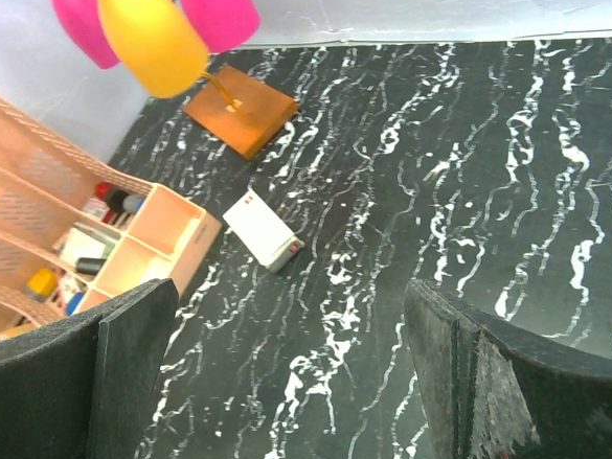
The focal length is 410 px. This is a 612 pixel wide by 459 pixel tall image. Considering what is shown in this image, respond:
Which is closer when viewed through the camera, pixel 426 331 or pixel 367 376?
pixel 426 331

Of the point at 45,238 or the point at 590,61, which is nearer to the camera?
the point at 590,61

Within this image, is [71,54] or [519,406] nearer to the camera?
[519,406]

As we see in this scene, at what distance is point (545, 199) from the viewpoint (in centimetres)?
43.5

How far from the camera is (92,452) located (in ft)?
0.292

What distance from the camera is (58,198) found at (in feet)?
2.327

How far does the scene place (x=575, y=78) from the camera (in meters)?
0.486

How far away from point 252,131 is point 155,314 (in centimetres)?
55.6

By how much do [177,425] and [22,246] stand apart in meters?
0.367

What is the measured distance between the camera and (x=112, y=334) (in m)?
0.098

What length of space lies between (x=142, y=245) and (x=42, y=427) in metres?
0.533

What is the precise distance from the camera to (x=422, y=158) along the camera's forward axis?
20.59 inches

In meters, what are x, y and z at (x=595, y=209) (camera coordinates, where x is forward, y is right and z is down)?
(0.409, 0.292, -0.020)

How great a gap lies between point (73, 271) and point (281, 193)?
326 millimetres

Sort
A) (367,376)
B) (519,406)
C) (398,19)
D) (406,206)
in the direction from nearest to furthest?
(519,406) < (367,376) < (406,206) < (398,19)

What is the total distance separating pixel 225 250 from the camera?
1.927 feet

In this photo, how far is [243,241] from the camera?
0.534 m

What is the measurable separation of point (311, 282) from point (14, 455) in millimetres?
443

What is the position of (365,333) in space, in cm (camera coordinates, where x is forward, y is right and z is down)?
(44.8, 6.5, 11.4)

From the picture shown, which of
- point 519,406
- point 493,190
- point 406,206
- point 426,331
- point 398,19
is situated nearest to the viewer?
point 519,406

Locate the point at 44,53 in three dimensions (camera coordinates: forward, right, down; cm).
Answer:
(72.6, -46.0, -30.9)

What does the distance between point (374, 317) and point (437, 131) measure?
0.841 ft

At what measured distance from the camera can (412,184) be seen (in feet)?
1.678
